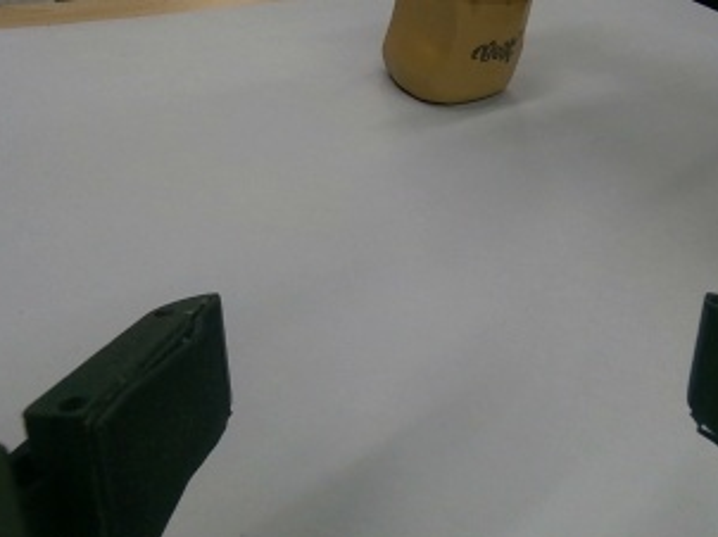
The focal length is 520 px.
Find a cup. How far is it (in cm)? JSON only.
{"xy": [452, 55], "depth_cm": 28.7}
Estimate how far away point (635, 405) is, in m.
0.18
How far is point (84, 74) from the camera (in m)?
0.28
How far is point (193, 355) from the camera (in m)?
0.08
